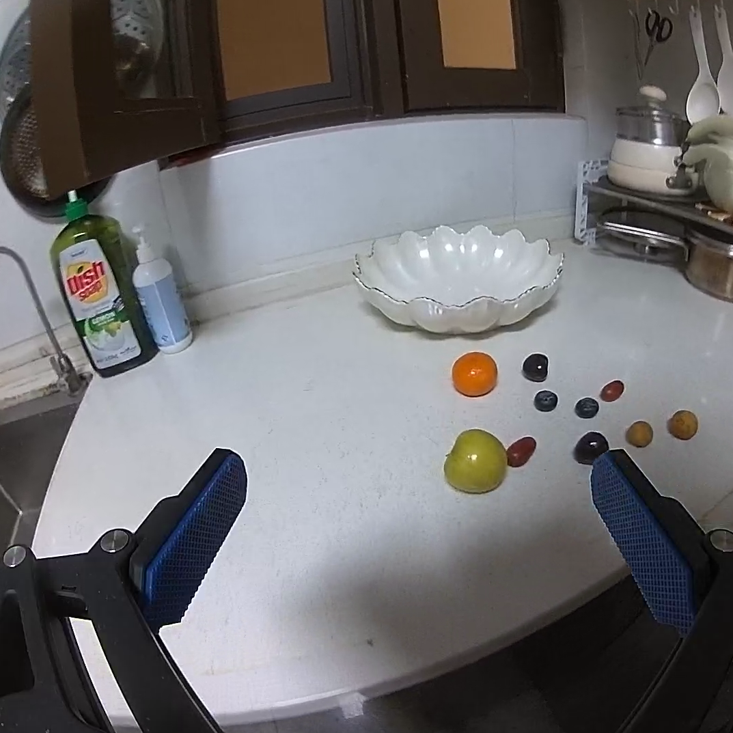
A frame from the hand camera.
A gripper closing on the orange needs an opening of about 1.8 in.
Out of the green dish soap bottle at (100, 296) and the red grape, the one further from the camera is the green dish soap bottle.
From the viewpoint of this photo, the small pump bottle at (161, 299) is 19.3 in away.
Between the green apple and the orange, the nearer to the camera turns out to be the green apple.
